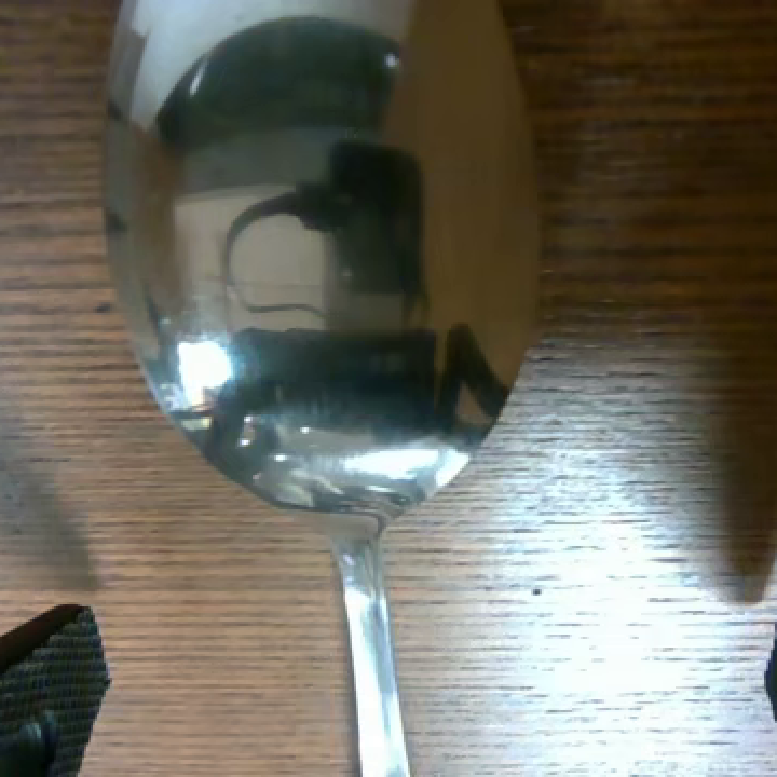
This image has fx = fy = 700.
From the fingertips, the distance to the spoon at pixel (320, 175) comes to 6.3 cm.
